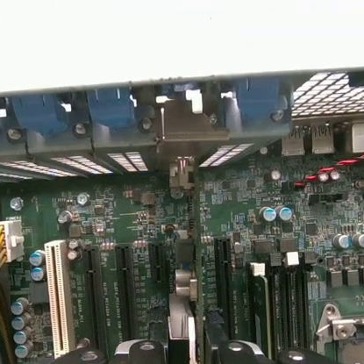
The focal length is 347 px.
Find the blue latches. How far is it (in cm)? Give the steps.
Pixel: (112, 109)
Edge pixels: (90, 111), (133, 105)
Apparent size = sqrt((133 - 90)^2 + (111 - 105)^2) = 43 px
Physical size ≈ 1.2 cm
Depth = focal length * physical size / apparent size = 347 * 1.2 / 43 = 9.7 cm
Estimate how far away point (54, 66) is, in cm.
6.5
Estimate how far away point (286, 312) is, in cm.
21.7
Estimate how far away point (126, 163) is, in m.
0.158
